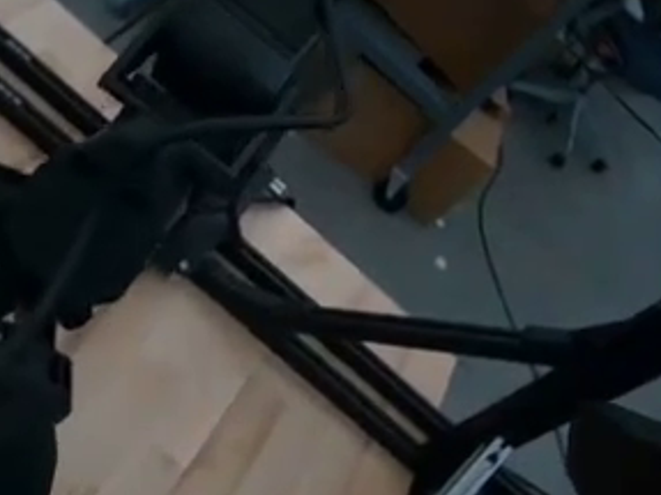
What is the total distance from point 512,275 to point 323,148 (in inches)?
34.17

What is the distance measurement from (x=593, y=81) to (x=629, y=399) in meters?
1.707

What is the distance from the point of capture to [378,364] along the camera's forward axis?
2.587 feet

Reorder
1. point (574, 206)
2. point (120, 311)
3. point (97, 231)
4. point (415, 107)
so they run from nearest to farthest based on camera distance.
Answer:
point (97, 231) → point (120, 311) → point (415, 107) → point (574, 206)

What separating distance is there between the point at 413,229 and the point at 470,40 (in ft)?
2.115

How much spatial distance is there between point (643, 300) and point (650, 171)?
125.7 centimetres

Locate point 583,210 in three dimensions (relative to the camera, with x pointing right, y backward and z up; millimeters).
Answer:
(1156, -3593, 162)

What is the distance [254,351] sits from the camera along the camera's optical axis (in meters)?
0.715

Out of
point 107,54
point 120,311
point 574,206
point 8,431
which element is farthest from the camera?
point 574,206

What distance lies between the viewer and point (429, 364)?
85.4 centimetres

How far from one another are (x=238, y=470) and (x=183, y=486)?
2.30 inches

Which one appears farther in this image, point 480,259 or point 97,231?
point 480,259

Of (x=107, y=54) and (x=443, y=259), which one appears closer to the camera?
(x=107, y=54)

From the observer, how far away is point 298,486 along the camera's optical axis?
65.5cm

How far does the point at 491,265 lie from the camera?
2823mm

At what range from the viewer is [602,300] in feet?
10.543

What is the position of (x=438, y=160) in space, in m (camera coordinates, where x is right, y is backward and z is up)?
(0.357, -2.597, 0.290)

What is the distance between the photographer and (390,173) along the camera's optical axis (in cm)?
262.5

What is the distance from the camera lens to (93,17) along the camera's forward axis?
2.282 metres

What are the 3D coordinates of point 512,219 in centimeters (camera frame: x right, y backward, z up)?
(72.9, -313.8, 10.6)

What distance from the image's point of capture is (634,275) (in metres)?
3.528

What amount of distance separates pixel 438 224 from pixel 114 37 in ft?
4.249

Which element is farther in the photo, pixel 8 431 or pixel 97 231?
pixel 97 231
